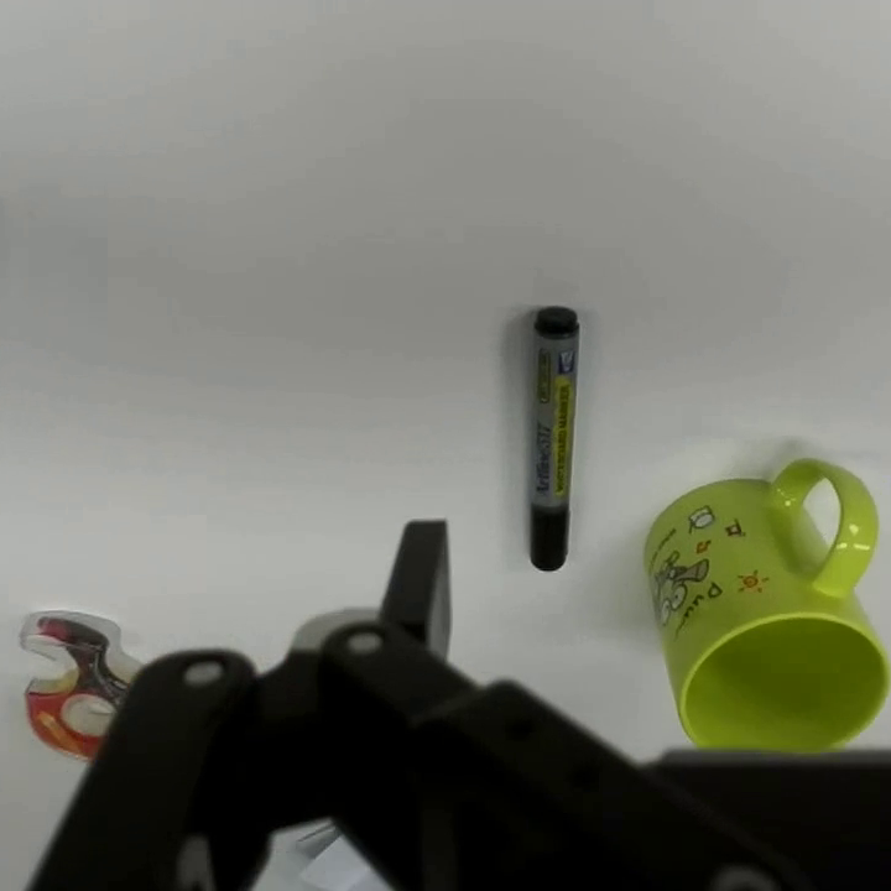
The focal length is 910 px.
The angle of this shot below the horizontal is 59°.
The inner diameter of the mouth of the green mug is 7.9 centimetres.
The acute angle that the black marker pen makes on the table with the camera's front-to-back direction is 6°.
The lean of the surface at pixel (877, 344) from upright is 90°.
